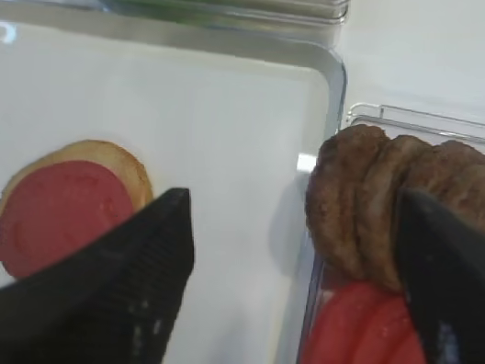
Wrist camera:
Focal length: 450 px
How far is the dark brown meat patty at (432, 173) in front of your fingers, counting only the direction they point?
roughly 11.0 centimetres
From the tips of the fingers, how far forward along the approach axis is the red disc at (66, 203)?
roughly 13.9 centimetres
Follow the gripper's pointing line: does it get within 3.6 centimetres of the dark brown meat patty at (432, 173)?
no
